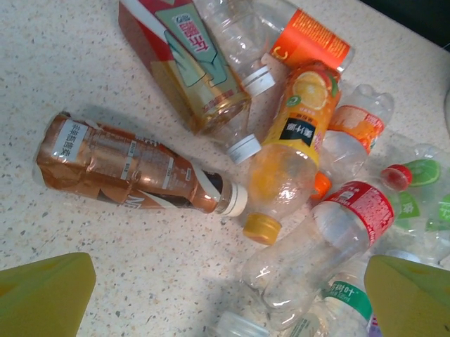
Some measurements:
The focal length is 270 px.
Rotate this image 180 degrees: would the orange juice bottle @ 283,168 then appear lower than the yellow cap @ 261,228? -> yes
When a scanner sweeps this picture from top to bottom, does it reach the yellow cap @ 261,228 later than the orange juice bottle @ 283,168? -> yes
